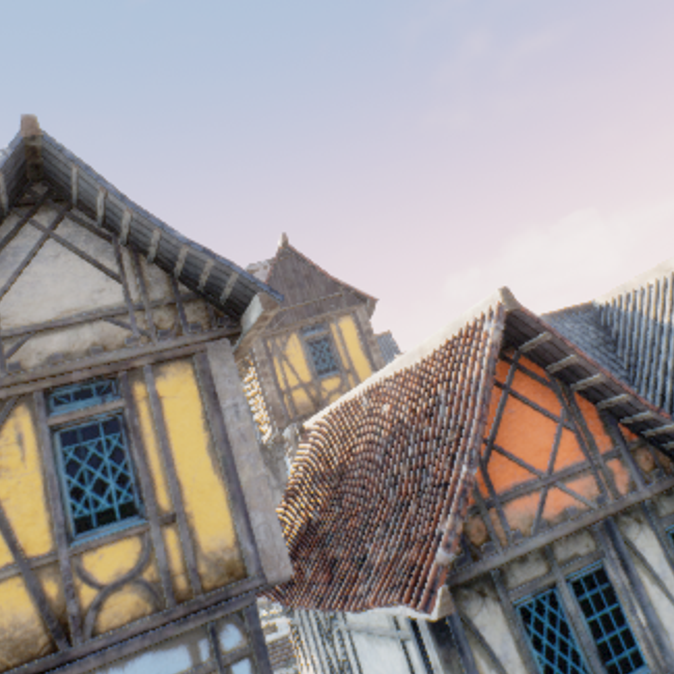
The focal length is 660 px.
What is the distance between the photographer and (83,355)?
8411 millimetres

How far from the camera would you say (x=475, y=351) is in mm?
9061

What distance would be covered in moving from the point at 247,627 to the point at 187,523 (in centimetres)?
130

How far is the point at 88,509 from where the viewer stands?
8010mm

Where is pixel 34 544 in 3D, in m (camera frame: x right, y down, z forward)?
(-3.36, 2.20, 7.73)

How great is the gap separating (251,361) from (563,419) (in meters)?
14.4

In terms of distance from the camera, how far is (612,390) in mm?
9391

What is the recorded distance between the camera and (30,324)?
8.29m

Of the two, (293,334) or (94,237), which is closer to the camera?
(94,237)

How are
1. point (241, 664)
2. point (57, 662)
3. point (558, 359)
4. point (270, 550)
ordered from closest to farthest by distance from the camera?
point (57, 662) → point (241, 664) → point (270, 550) → point (558, 359)

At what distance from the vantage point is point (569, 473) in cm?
931

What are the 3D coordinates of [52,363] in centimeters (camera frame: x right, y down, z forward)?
(-350, 28, 820)

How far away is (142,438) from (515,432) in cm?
483

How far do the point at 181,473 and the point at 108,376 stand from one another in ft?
4.94

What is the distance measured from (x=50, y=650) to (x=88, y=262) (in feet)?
14.4

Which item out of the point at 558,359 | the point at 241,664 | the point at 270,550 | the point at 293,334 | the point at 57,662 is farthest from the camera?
the point at 293,334

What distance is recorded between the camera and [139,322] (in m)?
8.77

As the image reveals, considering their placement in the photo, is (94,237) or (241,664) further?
(94,237)

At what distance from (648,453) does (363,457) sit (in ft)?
14.2

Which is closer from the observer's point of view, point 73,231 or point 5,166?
point 5,166

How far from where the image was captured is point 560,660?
9.13 metres

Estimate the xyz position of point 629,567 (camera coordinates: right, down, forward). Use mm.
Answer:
(3882, 2949, 9767)

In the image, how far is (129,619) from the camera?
25.8ft
